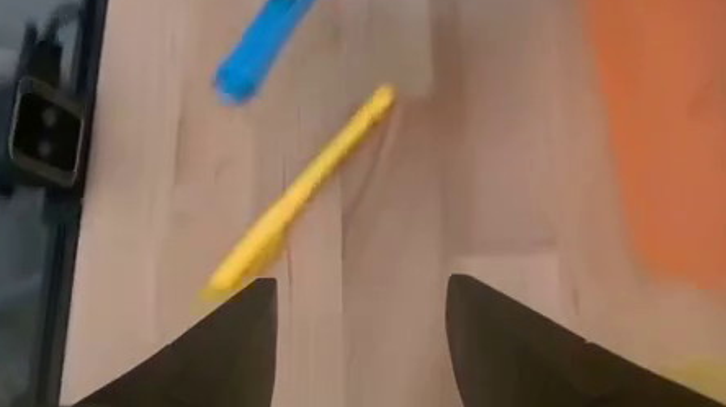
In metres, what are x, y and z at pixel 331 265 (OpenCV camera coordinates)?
(-0.016, 0.029, 0.249)

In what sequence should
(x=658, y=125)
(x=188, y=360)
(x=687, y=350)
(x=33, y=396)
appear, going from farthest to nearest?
(x=33, y=396) > (x=658, y=125) > (x=687, y=350) > (x=188, y=360)

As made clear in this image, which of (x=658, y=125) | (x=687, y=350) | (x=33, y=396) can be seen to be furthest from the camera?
(x=33, y=396)

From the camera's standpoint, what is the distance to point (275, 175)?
0.873ft

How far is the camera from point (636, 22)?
25.0 cm

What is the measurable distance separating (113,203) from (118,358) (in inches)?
3.28

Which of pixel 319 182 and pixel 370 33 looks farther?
pixel 370 33

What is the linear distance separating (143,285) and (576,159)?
0.217 metres

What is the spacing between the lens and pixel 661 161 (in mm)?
233

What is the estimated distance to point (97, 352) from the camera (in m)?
0.260

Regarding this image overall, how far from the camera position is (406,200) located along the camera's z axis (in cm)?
25.0

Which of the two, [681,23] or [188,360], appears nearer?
[188,360]

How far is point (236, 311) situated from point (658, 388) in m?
0.059

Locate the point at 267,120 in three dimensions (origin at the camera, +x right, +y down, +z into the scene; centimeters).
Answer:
(-5.1, -4.4, 27.5)

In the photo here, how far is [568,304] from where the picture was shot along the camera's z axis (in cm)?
22.6

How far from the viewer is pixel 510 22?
0.863ft

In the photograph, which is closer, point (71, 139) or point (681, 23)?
point (681, 23)

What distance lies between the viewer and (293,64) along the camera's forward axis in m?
0.281

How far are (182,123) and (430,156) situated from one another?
5.38 inches

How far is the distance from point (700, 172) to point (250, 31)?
193 millimetres

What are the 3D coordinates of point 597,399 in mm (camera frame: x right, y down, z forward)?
(27, 22, 62)

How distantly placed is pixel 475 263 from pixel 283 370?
0.324 ft

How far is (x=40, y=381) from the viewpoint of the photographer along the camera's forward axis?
0.260 m
